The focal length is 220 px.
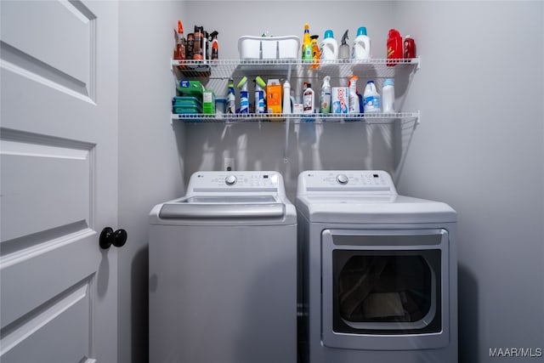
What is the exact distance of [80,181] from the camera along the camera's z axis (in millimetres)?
688

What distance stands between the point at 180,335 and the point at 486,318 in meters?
1.39

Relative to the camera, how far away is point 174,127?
5.14 feet

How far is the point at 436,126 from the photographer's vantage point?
1.33 m

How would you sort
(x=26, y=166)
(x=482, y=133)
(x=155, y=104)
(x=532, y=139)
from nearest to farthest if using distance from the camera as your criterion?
(x=26, y=166), (x=532, y=139), (x=482, y=133), (x=155, y=104)

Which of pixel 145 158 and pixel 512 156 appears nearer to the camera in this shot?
pixel 512 156

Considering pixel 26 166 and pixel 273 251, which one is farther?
pixel 273 251

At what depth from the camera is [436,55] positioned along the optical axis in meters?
1.33

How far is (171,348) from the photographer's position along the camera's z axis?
38.9 inches

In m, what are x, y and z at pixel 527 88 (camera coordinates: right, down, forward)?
(0.97, -0.35, 0.85)

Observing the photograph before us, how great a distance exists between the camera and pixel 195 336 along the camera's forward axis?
98cm

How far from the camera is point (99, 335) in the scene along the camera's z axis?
77 cm

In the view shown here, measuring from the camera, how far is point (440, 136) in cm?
129

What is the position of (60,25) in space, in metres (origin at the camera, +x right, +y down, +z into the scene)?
(-0.58, -0.43, 0.61)

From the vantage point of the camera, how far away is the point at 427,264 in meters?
1.01

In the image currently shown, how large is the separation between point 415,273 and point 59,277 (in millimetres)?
1321

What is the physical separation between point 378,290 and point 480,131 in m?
0.88

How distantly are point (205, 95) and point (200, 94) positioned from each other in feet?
0.29

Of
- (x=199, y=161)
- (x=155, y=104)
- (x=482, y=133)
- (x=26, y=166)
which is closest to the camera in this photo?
(x=26, y=166)

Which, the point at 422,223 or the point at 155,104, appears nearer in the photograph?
the point at 422,223

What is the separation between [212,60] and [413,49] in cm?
138

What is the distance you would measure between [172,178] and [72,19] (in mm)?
998

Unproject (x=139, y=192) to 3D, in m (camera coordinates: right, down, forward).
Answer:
(-0.65, 0.05, 1.10)
